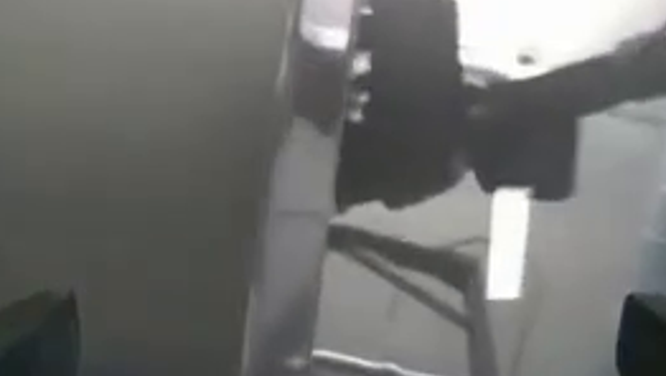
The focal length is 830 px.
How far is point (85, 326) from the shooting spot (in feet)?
0.86

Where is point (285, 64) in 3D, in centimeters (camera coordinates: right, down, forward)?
(-1.4, -3.6, 24.1)

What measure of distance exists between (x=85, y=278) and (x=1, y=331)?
0.18 m

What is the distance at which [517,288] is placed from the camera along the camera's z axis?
0.25 meters

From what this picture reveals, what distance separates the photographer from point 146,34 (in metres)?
0.24

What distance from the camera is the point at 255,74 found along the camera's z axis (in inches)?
9.55

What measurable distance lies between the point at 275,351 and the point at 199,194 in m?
0.06

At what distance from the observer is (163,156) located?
0.815 ft

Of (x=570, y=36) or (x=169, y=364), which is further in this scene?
(x=169, y=364)

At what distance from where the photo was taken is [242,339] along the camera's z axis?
0.845 feet

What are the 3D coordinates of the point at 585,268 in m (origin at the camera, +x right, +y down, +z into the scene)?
(0.073, 0.023, 0.246)

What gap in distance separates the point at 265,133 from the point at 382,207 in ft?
0.14

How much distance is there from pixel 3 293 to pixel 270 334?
0.09 m

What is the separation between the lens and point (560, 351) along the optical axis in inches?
9.87

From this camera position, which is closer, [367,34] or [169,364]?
[367,34]

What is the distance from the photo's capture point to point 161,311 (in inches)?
10.16

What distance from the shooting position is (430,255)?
0.25 metres

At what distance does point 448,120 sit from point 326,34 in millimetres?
43

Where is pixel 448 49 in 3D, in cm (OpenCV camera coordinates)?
(3.2, -4.0, 23.7)

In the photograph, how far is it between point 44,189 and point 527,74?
0.15m
